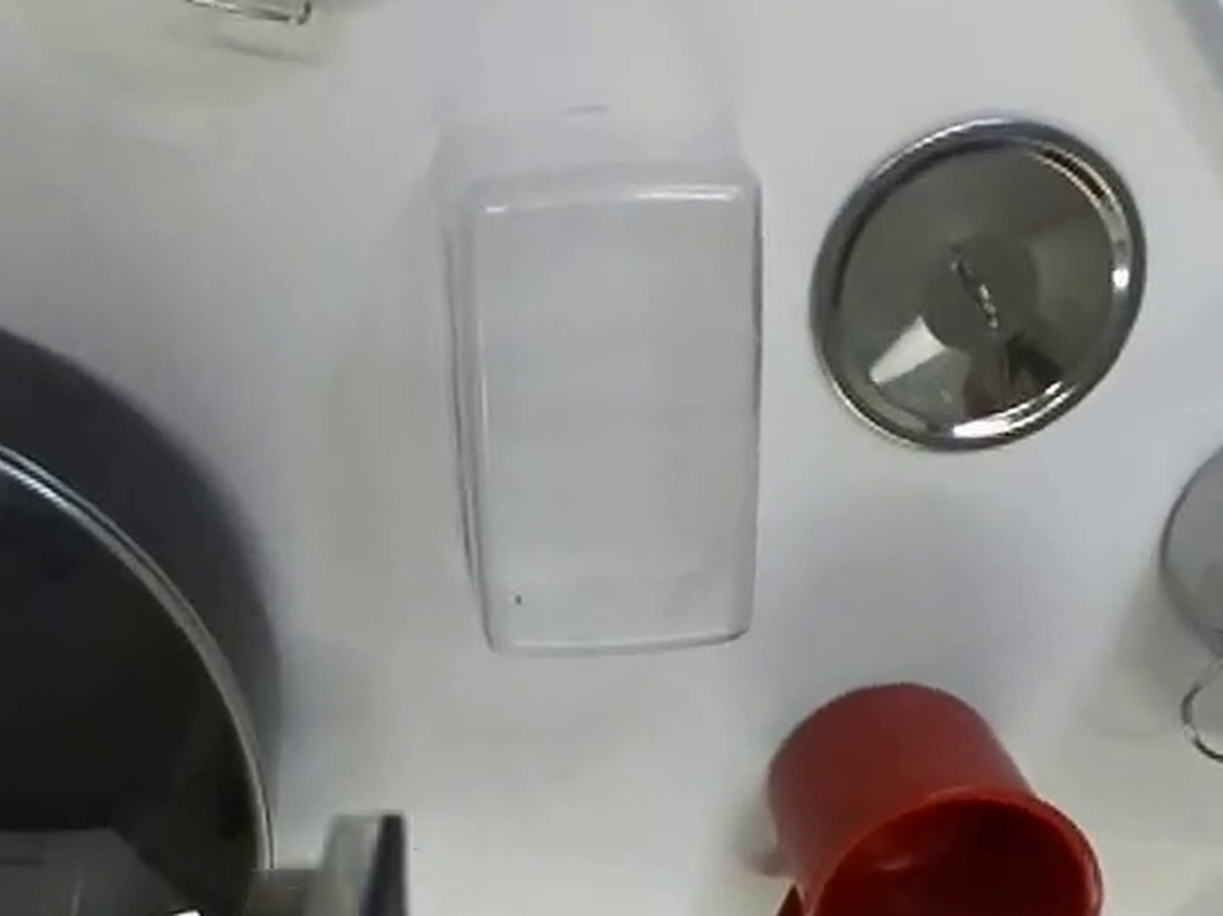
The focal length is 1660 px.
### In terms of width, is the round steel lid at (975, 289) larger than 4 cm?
yes

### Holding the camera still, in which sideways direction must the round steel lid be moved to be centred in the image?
left

